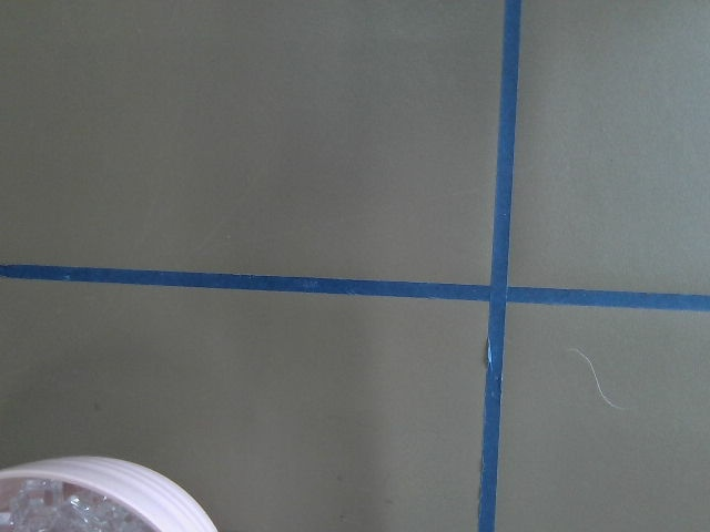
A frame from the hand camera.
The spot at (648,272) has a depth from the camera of 31.8 cm.
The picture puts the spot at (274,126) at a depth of 33.8 cm.
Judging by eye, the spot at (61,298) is 35.2 cm from the camera.
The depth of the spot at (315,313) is 33.7 cm.
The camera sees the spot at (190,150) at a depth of 34.3 cm.
